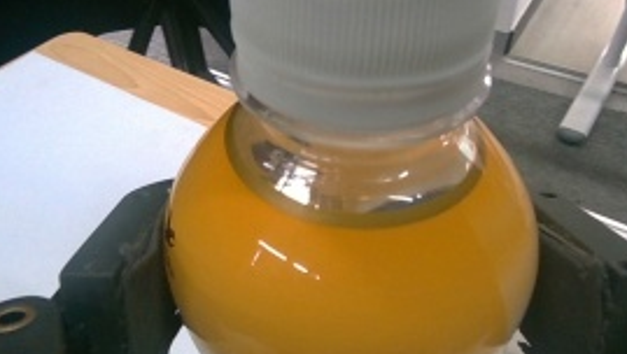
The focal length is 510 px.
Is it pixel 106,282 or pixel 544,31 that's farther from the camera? pixel 544,31
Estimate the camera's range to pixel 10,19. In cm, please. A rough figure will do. 113
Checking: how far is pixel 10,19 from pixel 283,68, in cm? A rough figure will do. 132
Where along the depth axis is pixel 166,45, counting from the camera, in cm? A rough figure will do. 151
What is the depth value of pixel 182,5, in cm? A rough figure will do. 144
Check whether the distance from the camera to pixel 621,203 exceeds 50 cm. Yep.
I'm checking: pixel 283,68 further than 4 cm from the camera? Yep.
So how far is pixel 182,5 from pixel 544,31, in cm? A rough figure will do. 115
